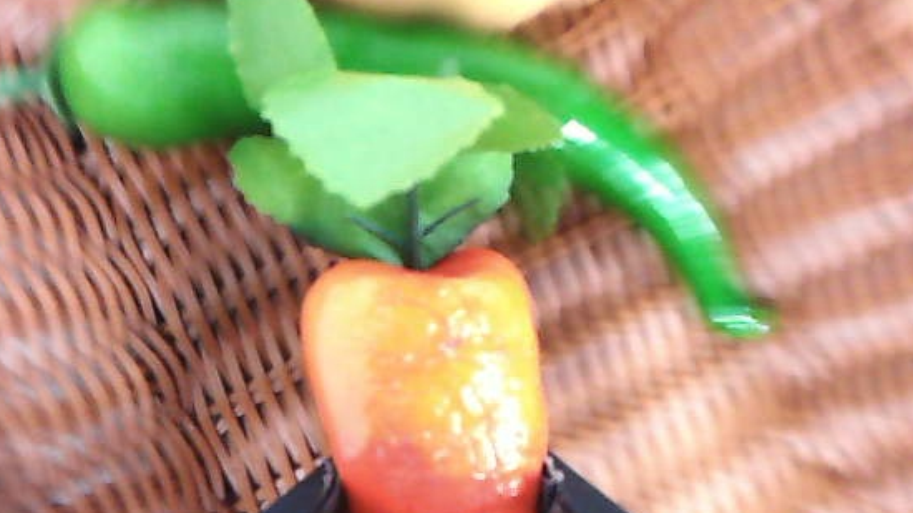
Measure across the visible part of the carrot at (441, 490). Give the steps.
True size ≈ 3.0 cm
Edges: (350, 502), (539, 479)
Apparent size = √((539 − 350)² + (502 − 479)²) = 190 px
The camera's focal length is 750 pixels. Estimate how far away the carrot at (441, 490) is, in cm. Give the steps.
Depth = focal length × true size / apparent size = 750 × 3.0 / 190 = 11.8 cm
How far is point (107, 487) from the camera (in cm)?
15.8
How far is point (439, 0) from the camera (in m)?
0.154
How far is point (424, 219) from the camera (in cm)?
12.0
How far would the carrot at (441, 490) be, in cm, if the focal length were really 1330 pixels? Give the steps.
Depth = focal length × true size / apparent size = 1330 × 3.0 / 190 = 21.0 cm
